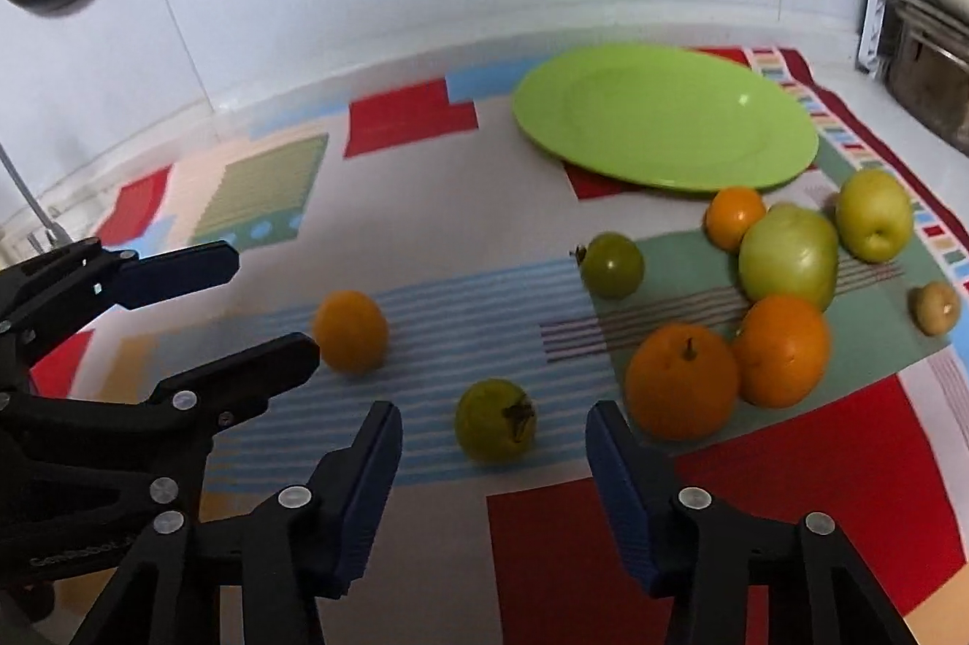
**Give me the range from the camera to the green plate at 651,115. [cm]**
29.3 cm from the camera.

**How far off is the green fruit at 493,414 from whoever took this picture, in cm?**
About 14.3 cm.

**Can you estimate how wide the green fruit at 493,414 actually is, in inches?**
Around 1.1 in, I'd say.

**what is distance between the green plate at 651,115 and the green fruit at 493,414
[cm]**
Roughly 25.1 cm.

